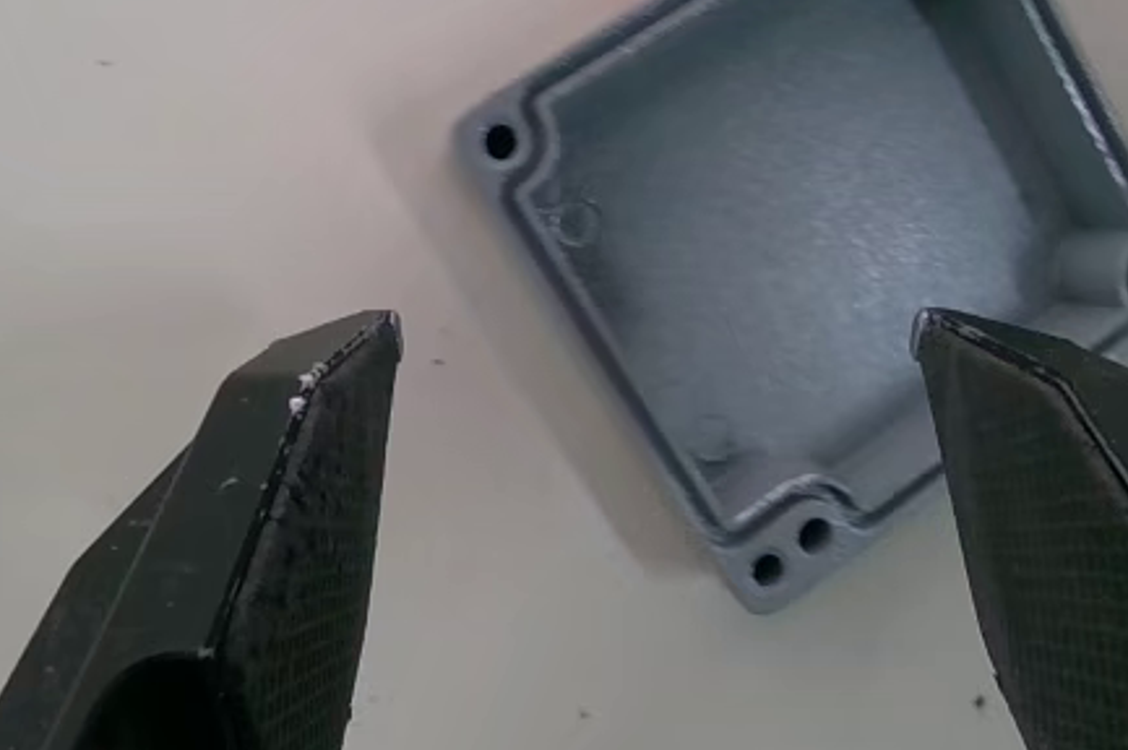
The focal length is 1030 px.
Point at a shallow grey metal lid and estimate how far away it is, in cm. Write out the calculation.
Location: (834, 204)
Edge pixels: (604, 372), (1081, 65)
Span in the image = √((1081 - 604)² + (372 - 65)²) = 567 px
True span ≈ 7.7 cm
Depth = focal length × true span / span in the image = 1030 × 7.7 / 567 = 14.0 cm
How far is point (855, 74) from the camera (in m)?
0.14
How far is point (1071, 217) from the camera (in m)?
0.15
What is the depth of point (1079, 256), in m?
0.14
